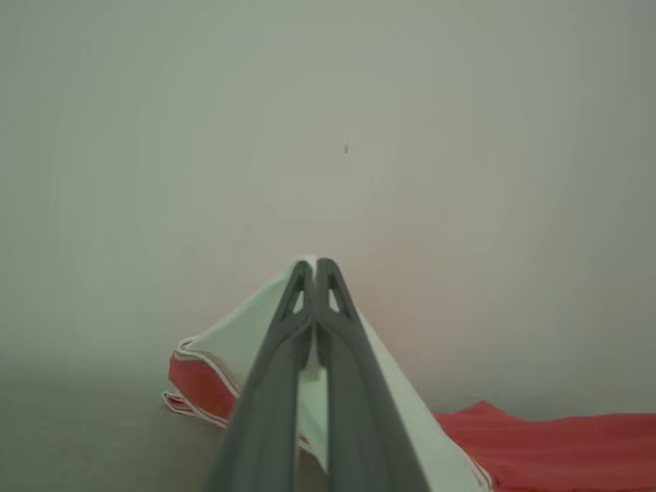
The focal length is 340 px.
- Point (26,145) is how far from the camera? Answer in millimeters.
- 312 mm
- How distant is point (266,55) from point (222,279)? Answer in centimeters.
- 25.3 cm
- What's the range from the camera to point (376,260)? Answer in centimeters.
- 43.5 cm
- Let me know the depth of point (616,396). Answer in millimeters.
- 631 mm
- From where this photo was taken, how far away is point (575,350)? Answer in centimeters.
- 56.7 cm
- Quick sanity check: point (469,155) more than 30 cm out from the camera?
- yes
